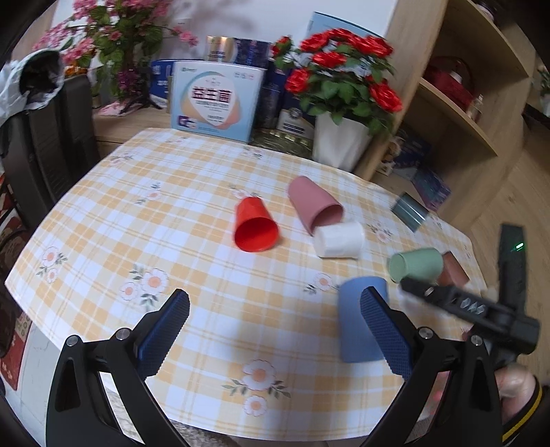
Depth reading at the red cup at [255, 225], in metres?

Its depth is about 0.34 meters.

Quick one: depth of the green cup at [416, 264], in metres?

Roughly 0.31 meters.

Say how far the red cup at [255, 225] is from the pink cup at [315, 206]. Answer in metres.

approx 0.10 meters

So how much further back is pixel [190, 93] than the white cup at [340, 238], then, in metres?

It's 0.20 meters deeper.

How far back from the lens is the pink cup at [315, 206], in metres?

Estimated at 0.33 meters.

Check: pixel [407, 139] nearer than 0.41 meters to camera? (Y/N)

N

Give me the range from the camera to pixel [203, 221]. Answer in metres.

It's 0.33 meters away.

what depth is pixel [216, 204] at
Answer in metres.

Estimated at 0.37 meters.

